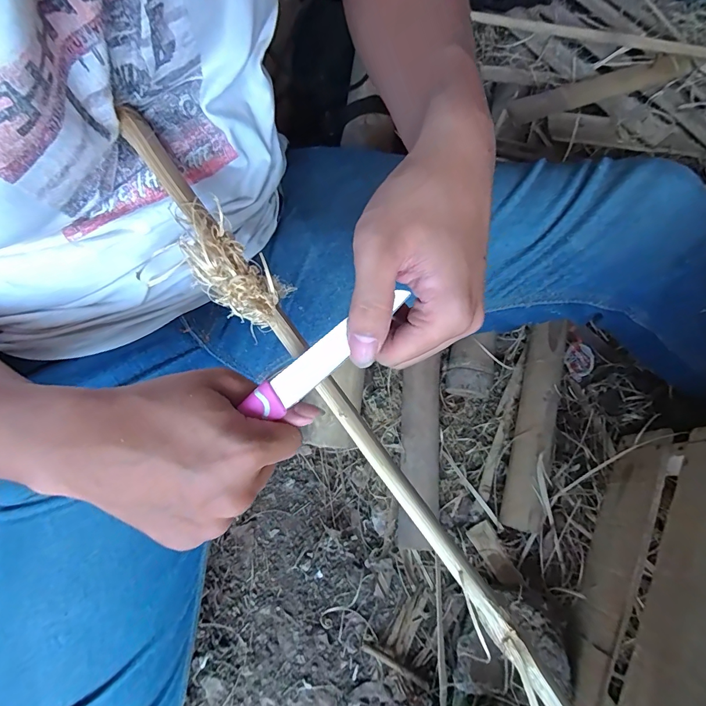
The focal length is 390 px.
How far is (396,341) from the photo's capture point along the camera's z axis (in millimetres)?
205

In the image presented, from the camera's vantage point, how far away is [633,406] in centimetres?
48.1

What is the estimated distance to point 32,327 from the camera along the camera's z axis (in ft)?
0.94

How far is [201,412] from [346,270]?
0.20 meters

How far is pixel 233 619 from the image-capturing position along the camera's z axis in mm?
463

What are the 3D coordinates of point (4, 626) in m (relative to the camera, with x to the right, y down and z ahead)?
(-0.265, 0.208, 0.299)

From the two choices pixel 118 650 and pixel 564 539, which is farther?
pixel 564 539

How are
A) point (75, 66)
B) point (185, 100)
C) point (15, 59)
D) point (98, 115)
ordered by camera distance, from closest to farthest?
point (15, 59)
point (75, 66)
point (98, 115)
point (185, 100)

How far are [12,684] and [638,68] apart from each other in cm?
98.7

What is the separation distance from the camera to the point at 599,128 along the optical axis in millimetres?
573

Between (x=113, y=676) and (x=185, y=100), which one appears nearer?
(x=185, y=100)

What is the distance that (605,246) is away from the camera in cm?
32.2

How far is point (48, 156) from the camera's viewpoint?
0.19 metres

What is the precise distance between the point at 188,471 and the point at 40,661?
0.25 m

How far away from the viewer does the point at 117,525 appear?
31.9 cm

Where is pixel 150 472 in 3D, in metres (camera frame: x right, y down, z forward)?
(-0.099, 0.058, 0.192)

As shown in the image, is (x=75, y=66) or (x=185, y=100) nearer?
(x=75, y=66)

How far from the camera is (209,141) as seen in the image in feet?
0.92

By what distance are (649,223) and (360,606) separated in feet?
1.56

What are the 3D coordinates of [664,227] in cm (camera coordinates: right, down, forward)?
(25.1, -10.1, 31.7)

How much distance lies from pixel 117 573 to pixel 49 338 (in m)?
0.19

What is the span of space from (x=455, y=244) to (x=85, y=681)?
1.352 feet

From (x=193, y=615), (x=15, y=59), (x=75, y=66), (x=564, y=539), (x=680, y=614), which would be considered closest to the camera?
(x=15, y=59)
